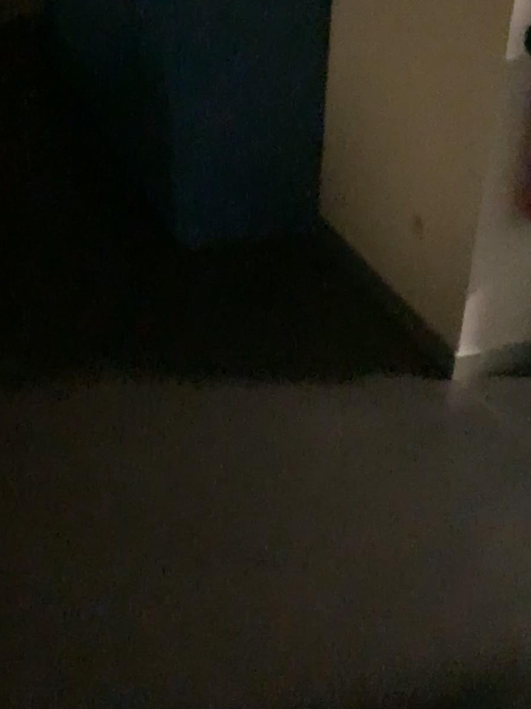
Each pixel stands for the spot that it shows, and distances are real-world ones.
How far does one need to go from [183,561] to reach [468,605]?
573 millimetres

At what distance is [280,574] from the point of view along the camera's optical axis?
1922mm

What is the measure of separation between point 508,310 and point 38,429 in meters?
1.25

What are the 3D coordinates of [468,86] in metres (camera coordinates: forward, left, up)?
(2.22, -0.48, 0.63)

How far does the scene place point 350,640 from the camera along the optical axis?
1.79 m

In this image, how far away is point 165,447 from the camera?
227cm

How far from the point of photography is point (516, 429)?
7.66ft

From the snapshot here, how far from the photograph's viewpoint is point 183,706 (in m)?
1.66

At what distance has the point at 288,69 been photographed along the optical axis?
293cm

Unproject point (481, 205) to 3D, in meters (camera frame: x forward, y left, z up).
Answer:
(2.32, -0.53, 0.37)

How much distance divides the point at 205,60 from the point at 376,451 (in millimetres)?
1313

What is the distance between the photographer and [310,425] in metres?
2.35

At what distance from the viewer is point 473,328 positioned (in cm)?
251

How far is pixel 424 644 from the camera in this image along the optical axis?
1.78 meters

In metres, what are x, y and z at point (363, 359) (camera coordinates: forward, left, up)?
(2.58, -0.27, -0.01)
